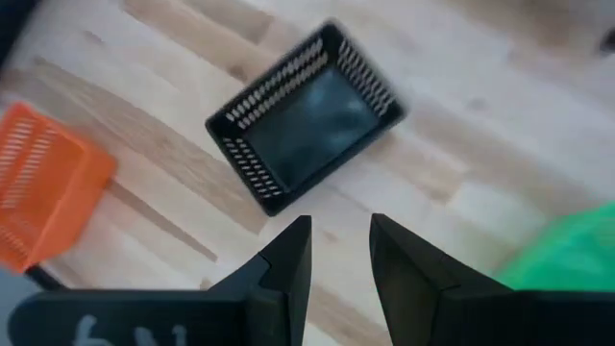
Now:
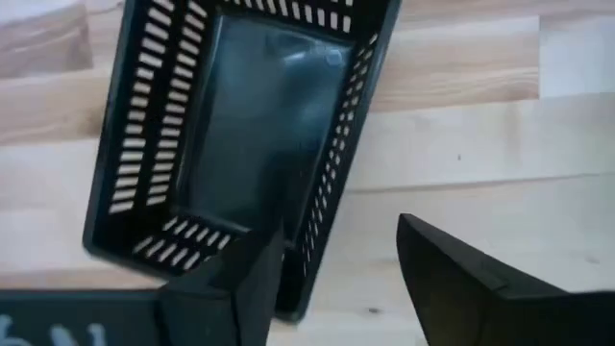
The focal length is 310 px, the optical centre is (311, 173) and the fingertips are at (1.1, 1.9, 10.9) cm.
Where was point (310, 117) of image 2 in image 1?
[337, 141]
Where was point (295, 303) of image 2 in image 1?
[274, 208]
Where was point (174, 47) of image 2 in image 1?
[301, 70]
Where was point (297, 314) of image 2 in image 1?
[273, 213]
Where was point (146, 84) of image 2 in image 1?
[281, 75]
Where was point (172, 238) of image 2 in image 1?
[238, 147]
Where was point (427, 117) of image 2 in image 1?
[388, 176]
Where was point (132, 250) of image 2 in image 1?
[222, 138]
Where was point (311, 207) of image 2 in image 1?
[309, 176]
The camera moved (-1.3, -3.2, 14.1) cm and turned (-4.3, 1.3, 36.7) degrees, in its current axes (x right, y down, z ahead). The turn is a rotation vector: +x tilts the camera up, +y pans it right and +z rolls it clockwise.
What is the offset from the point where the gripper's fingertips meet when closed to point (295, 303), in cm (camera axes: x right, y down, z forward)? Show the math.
Same point in image 1: (274, 208)
Lens distortion: small
Without the rotation = (274, 208) rotated by (4.3, -1.3, -36.7) degrees = (289, 203)
Disparity in y = 203 − 303 = -100 px
Pixels from centre = 203 − 173 = 30 px
Depth = (focal length × move down − pixels from centre × move ahead) / disparity = (310 × (-3.2) − 30 × 14.1) / (-100) = (-992 − 423) / (-100) = -1415 / (-100) = 14.2 cm
Right of the camera = (x − centre x) × depth / focal length = (295 − 311) × 14.2 / 310 = -0.7 cm
Down from the camera = (y − centre y) × depth / focal length = (303 − 173) × 14.2 / 310 = 6.0 cm
Offset = (right, down, depth) − fingertips = (-0.7, 6.0, 14.2) − (1.1, 1.9, 10.9) = (-1.8, 4.1, 3.3) cm
Between the fingers? no
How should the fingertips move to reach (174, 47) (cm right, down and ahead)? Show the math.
Same point in image 1: (301, 70)
Lens distortion: small
Without the rotation = (301, 70) rotated by (4.3, -1.3, -36.7) degrees = (225, 74)
Disparity in x = 225 − 174 = 51 px
Pixels from centre = 225 − 311 = -86 px
Depth = (focal length × move right − pixels from centre × move ahead) / disparity = (310 × (-1.3) − (-86) × 14.1) / 51 = (-403 − (-1212.6)) / 51 = 809.6 / 51 = 15.9 cm
Right of the camera = (x − centre x) × depth / focal length = (174 − 311) × 15.9 / 310 = -7.0 cm
Down from the camera = (y − centre y) × depth / focal length = (47 − 173) × 15.9 / 310 = -6.5 cm
Offset = (right, down, depth) − fingertips = (-7.0, -6.5, 15.9) − (1.1, 1.9, 10.9) = (-8.1, -8.4, 5.0) cm
Between the fingers? no
